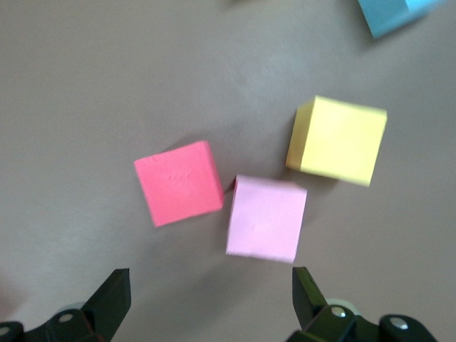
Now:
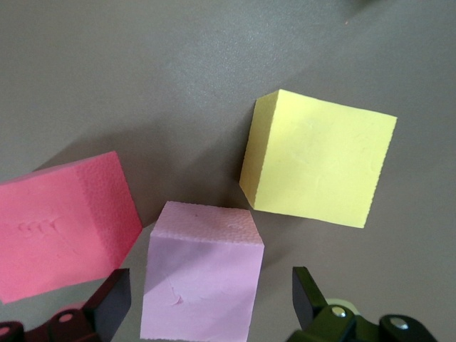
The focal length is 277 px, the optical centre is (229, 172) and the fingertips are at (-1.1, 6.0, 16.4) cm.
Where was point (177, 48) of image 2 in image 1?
[247, 76]
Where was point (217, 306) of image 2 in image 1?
[276, 230]
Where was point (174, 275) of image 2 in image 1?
[251, 210]
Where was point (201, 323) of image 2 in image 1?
[266, 241]
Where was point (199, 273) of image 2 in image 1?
[266, 209]
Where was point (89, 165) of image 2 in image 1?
[205, 144]
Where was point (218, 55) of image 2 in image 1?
[273, 80]
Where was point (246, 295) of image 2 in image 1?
[295, 223]
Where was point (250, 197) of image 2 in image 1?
[297, 162]
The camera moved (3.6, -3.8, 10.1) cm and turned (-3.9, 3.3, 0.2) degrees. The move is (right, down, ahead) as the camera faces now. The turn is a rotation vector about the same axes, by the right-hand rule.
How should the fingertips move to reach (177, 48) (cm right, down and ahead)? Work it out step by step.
Match in image 1: (247, 76)
Lens distortion: small
Corrected for the turn = (247, 76) rotated by (3.9, -3.3, -0.2) degrees = (231, 55)
Shift in x = 231 - 177 = 54 px
Pixels from centre = 231 - 229 = 2 px
Depth = (focal length * move right - pixels from centre * move ahead) / shift = (277 * 3.6 - 2 * 10.1) / 54 = (997.2 - 20.2) / 54 = 977 / 54 = 18.1 cm
Right of the camera = (x - centre x) * depth / focal length = (177 - 229) * 18.1 / 277 = -3.4 cm
Down from the camera = (y - centre y) * depth / focal length = (48 - 172) * 18.1 / 277 = -8.1 cm
Offset = (right, down, depth) - fingertips = (-3.4, -8.1, 18.1) - (-1.1, 6.0, 16.4) = (-2.3, -14.1, 1.7) cm
Is that point where the fingertips would close? no
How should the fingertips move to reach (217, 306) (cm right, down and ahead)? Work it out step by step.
Match in image 1: (276, 230)
Lens distortion: small
Corrected for the turn = (276, 230) rotated by (3.9, -3.3, -0.2) degrees = (259, 210)
Shift in y = 210 - 306 = -96 px
Pixels from centre = 210 - 172 = 38 px
Depth = (focal length * move down - pixels from centre * move ahead) / shift = (277 * (-3.8) - 38 * 10.1) / (-96) = (-1052.6 - 383.8) / (-96) = -1436.4 / (-96) = 15.0 cm
Right of the camera = (x - centre x) * depth / focal length = (217 - 229) * 15.0 / 277 = -0.6 cm
Down from the camera = (y - centre y) * depth / focal length = (306 - 172) * 15.0 / 277 = 7.3 cm
Offset = (right, down, depth) - fingertips = (-0.6, 7.3, 15.0) - (-1.1, 6.0, 16.4) = (0.5, 1.3, -1.4) cm
Is that point where the fingertips would close? maybe
